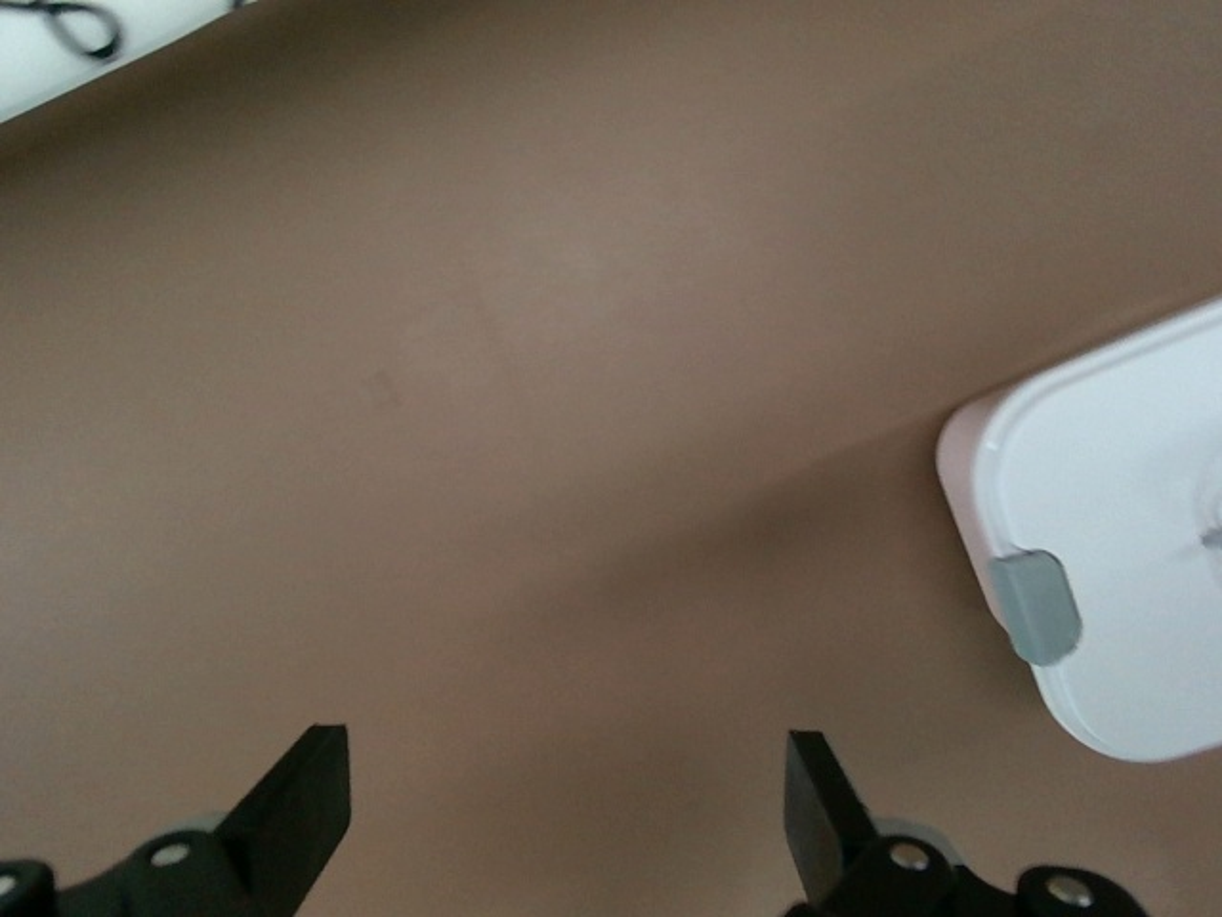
How wide does the hand have to open to take the grey clip at column 1041, row 616? Use a full sentence.
Answer:
The span of the grey clip at column 1041, row 616 from edge to edge is 36 mm.
What is the longest dimension of the grey clip at column 1041, row 616? Use a full sentence.
Answer:
The longest measurement of the grey clip at column 1041, row 616 is around 66 mm.
